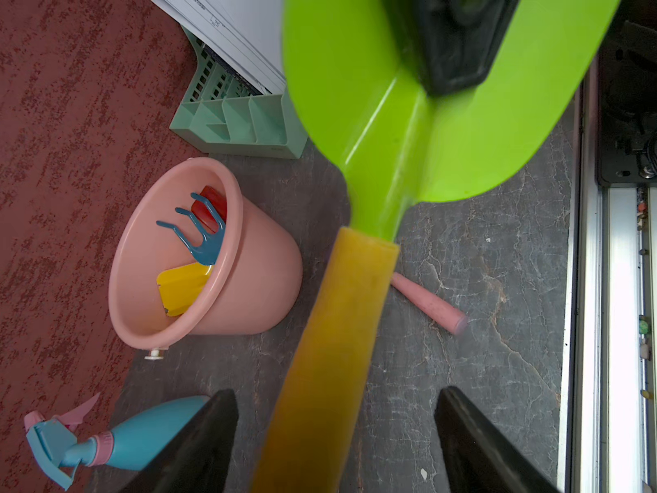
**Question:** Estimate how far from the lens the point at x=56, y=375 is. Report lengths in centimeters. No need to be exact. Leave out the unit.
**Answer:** 52

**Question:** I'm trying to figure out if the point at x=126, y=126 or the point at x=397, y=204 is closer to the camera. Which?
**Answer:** point at x=397, y=204

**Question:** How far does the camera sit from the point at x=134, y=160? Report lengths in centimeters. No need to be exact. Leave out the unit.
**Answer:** 59

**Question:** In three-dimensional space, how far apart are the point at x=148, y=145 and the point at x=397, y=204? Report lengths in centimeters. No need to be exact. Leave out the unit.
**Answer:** 70

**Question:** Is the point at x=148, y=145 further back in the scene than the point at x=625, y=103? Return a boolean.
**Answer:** true

